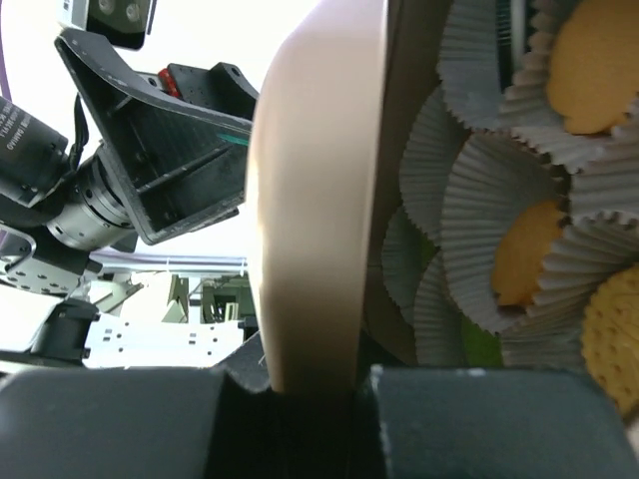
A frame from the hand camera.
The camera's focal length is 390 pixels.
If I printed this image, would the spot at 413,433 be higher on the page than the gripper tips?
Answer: No.
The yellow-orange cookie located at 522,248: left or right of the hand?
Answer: Relative to the gripper, the yellow-orange cookie located at 522,248 is on the right.
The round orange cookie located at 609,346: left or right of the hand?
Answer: Relative to the gripper, the round orange cookie located at 609,346 is on the right.
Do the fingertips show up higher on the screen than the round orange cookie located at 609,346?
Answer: Yes.
